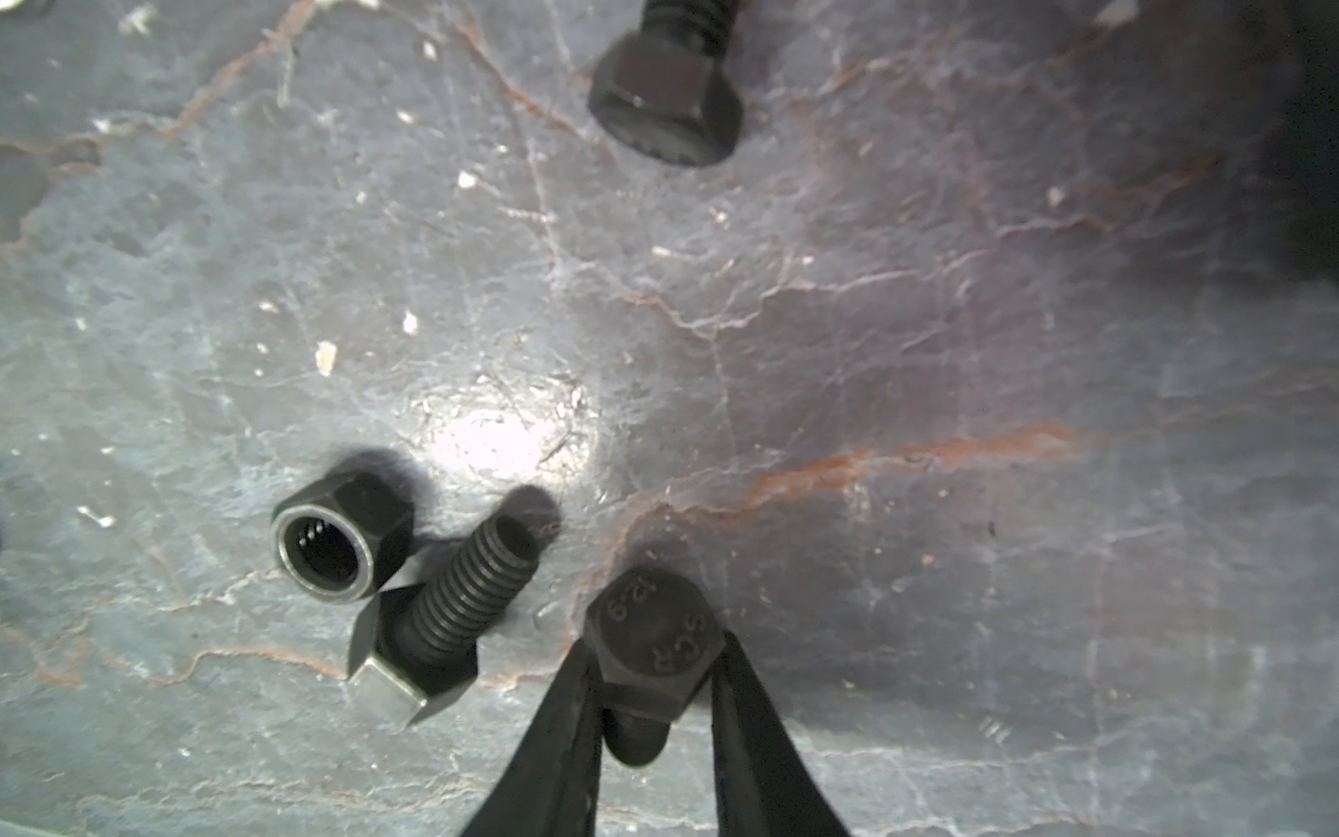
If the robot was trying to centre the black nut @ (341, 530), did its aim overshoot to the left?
No

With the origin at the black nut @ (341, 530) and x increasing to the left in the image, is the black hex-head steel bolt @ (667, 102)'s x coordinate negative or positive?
Negative

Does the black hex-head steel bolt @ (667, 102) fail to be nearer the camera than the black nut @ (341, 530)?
No

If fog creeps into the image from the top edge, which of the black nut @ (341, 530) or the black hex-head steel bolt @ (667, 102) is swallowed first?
The black hex-head steel bolt

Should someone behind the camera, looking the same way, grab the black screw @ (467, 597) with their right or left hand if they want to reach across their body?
Right

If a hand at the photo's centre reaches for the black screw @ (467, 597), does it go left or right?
Left

